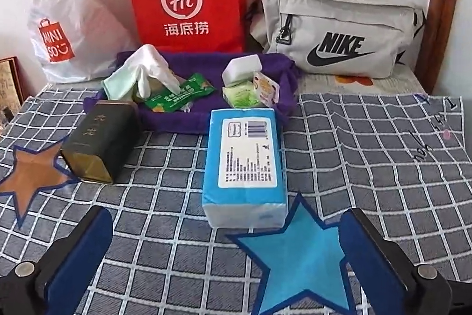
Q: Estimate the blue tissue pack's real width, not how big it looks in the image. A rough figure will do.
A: 0.09 m.
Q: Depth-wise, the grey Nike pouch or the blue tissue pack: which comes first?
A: The blue tissue pack.
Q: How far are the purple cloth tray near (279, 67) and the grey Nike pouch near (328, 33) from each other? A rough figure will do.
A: 0.12 m.
